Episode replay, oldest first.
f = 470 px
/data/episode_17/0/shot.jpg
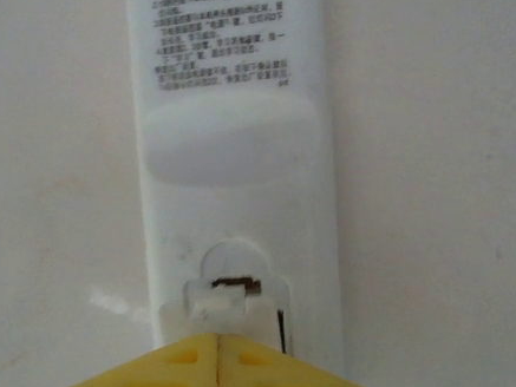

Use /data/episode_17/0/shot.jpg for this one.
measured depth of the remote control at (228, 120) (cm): 10.8
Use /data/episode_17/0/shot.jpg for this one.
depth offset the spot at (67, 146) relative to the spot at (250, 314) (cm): 3.3
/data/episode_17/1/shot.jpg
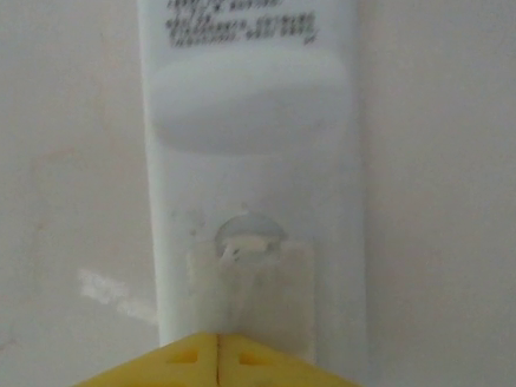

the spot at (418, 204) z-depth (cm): 11.4
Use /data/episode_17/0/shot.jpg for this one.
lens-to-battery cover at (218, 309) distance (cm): 9.9
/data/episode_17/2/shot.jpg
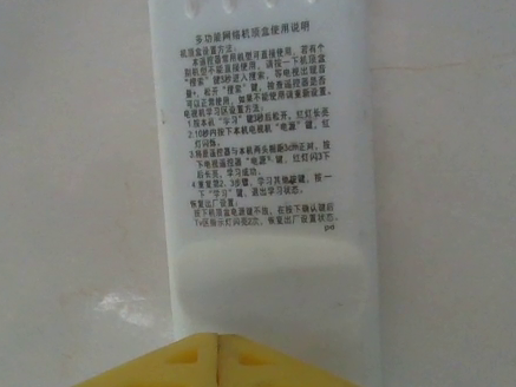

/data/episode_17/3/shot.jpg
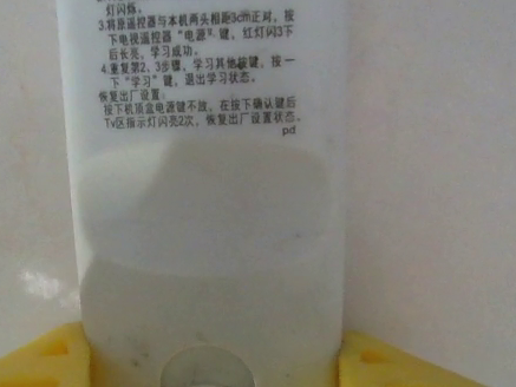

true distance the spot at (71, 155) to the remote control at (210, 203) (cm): 2.5
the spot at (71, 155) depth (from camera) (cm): 7.5
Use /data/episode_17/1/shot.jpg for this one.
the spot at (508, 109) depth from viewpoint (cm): 11.0
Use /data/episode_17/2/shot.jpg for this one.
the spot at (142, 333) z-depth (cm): 12.7
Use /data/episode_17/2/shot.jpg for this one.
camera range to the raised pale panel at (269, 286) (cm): 10.3
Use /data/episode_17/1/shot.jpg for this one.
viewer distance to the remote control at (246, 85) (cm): 9.7
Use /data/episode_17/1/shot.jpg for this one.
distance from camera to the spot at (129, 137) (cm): 11.9
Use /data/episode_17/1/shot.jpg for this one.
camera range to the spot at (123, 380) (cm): 7.0
